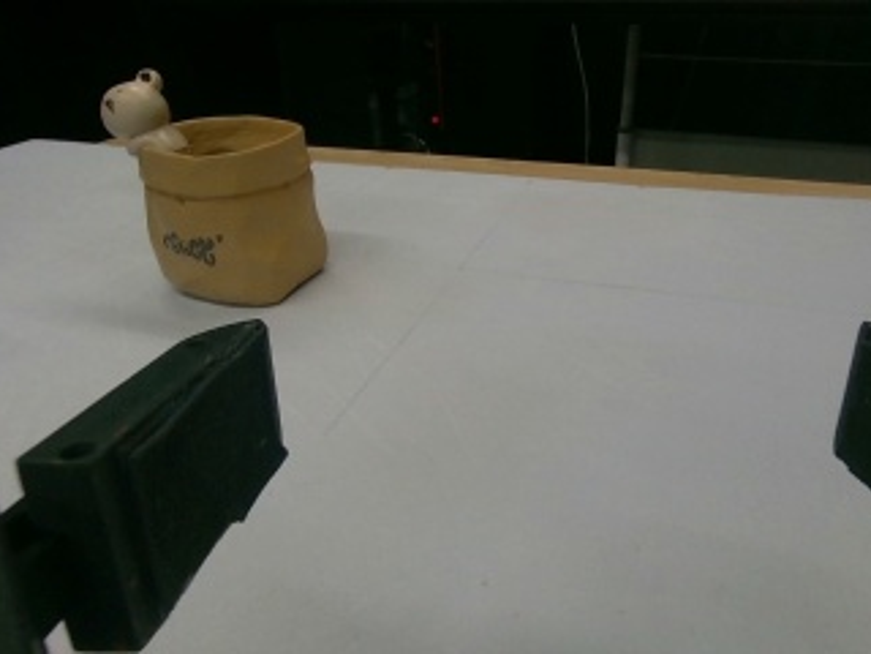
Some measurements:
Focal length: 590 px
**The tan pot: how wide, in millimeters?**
79

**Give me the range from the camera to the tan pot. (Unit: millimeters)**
265

